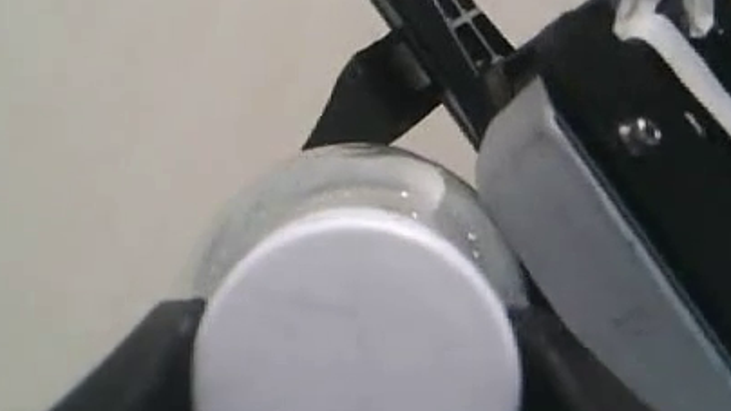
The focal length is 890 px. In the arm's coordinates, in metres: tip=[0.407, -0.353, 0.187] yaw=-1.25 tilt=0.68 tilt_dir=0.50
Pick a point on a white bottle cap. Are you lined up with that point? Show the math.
White bottle cap: pixel (357, 379)
Where the gripper would land if lowered vertically: (441, 397)
Error right in the picture ≈ 0.003 m
Error up in the picture ≈ -0.002 m
Picture right, in the arm's axes = (cos(yaw), sin(yaw)) = (cos(-1.25), sin(-1.25)) = (0.315, -0.949)
Picture up, in the arm's axes = (-sin(yaw), cos(yaw)) = (0.949, 0.315)
Move = error right × picture right + error up × picture up = 0.003 × (0.315, -0.949) + (-0.002) × (0.949, 0.315) = (-0.001, -0.003) m
New position = tip + move = (0.407, -0.353) + (-0.001, -0.003) = (0.406, -0.356) m
Distance to move = √((-0.001)² + (-0.003)²) = 0.003 m
Lined up (within 0.02 m)? 0.003 < 0.02, so yes
